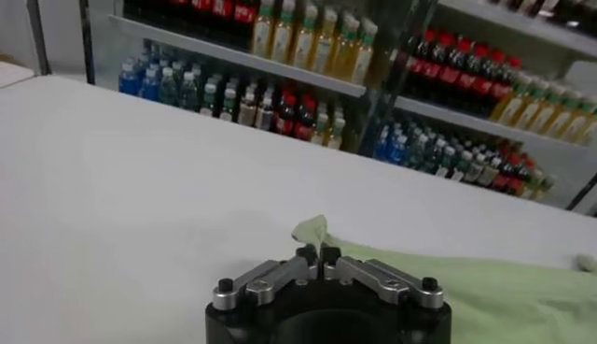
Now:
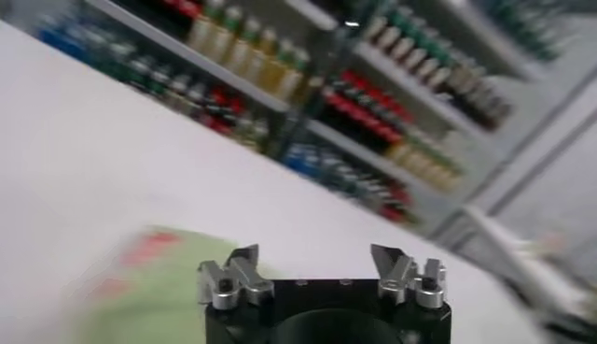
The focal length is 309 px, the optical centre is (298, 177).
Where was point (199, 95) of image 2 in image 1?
[270, 101]
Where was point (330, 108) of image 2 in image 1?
[417, 78]
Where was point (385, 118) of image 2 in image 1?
[486, 71]
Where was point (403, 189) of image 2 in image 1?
[522, 150]
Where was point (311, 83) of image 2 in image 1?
[388, 55]
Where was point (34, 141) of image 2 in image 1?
[124, 217]
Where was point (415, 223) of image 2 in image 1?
[543, 188]
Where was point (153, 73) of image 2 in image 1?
[223, 91]
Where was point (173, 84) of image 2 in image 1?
[246, 96]
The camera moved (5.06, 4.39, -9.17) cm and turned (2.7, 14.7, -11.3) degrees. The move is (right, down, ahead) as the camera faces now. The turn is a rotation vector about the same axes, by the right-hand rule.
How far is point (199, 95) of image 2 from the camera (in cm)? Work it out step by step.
Match in image 1: (270, 101)
Lens distortion: small
With the camera's turn undone = (270, 101) rotated by (-2.7, -14.7, 11.3) degrees = (203, 101)
Parallax in y = 101 - 95 = 6 px, too small to triangulate
Depth by eye ≈ 123.7 cm
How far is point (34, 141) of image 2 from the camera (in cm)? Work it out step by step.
Match in image 1: (124, 217)
Lens distortion: small
With the camera's turn undone = (124, 217) rotated by (-2.7, -14.7, 11.3) degrees = (-10, 190)
Parallax in y = 190 - 141 = 49 px
Pixels from centre = 190 - 177 = 13 px
Depth = (focal length * move down - pixels from centre * move ahead) / parallax = (309 * 4.39 - 13 * (-9.17)) / 49 = (1356.51 - (-119.21)) / 49 = 1475.72 / 49 = 30.1 cm
